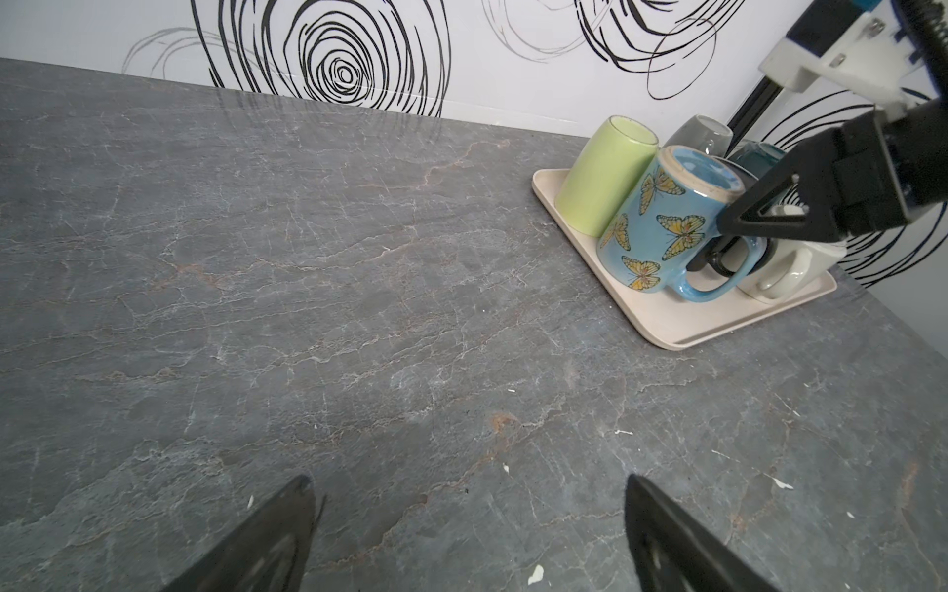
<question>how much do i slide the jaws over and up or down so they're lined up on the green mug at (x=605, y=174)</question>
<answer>5.7 in to the right, 1.5 in up.</answer>
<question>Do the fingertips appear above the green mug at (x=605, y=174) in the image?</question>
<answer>No.</answer>
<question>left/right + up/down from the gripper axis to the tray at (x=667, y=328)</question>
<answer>7.9 in to the right, 3.5 in down.</answer>
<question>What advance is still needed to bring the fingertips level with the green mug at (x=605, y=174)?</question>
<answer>12.2 in.</answer>
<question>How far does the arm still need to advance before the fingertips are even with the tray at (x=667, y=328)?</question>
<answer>8.8 in.</answer>
